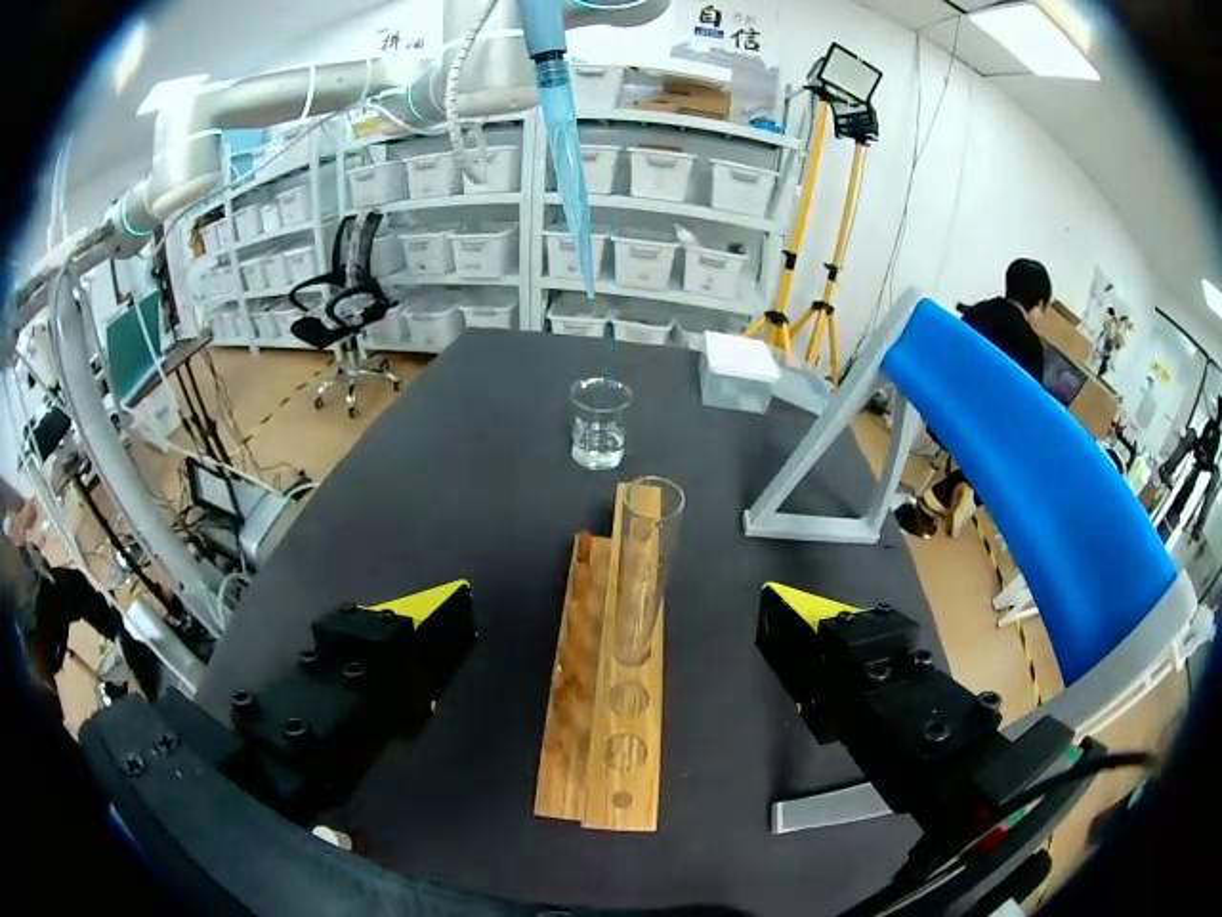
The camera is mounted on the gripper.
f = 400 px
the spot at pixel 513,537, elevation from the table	0 centimeters.
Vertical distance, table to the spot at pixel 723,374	5 centimeters.
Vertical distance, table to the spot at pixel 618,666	9 centimeters.
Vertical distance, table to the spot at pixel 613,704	8 centimeters.
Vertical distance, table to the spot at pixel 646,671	9 centimeters.
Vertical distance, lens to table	30 centimeters.
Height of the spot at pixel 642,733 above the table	9 centimeters.
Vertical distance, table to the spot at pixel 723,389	3 centimeters.
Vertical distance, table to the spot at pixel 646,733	9 centimeters.
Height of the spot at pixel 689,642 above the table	0 centimeters.
